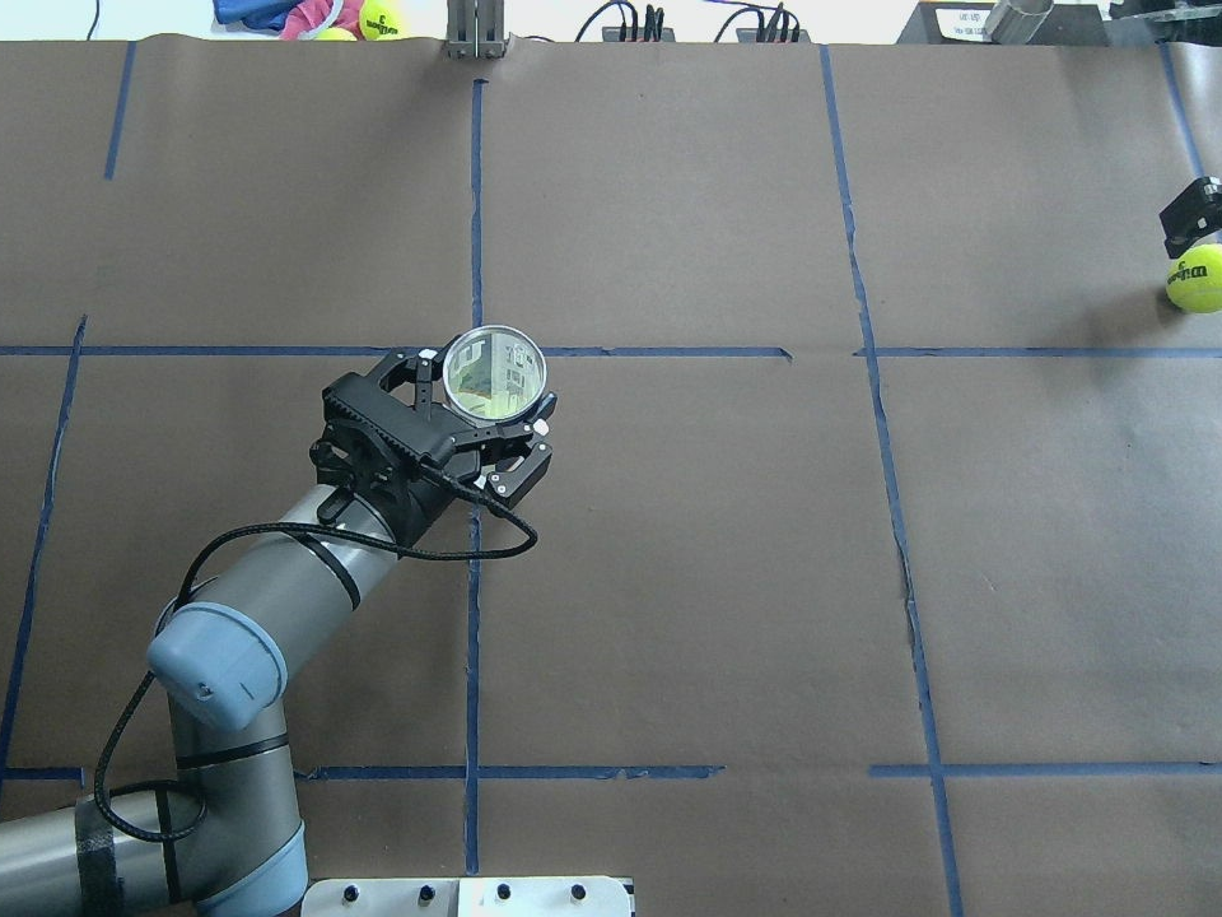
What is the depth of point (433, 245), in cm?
93.9
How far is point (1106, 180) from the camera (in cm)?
97.8
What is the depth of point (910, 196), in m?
0.971
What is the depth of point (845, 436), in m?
0.866
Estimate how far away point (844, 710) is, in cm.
77.7
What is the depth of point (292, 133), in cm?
98.7
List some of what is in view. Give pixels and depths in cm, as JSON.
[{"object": "spare tennis ball on desk", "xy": [379, 22], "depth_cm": 111.9}, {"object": "blue cloth", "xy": [259, 17], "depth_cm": 116.6}, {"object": "small metal cup", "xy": [1010, 22], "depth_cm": 107.5}, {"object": "pink cloth", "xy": [304, 19], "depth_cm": 116.1}, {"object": "aluminium frame post", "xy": [475, 28], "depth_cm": 99.2}]
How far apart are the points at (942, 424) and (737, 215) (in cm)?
30.1
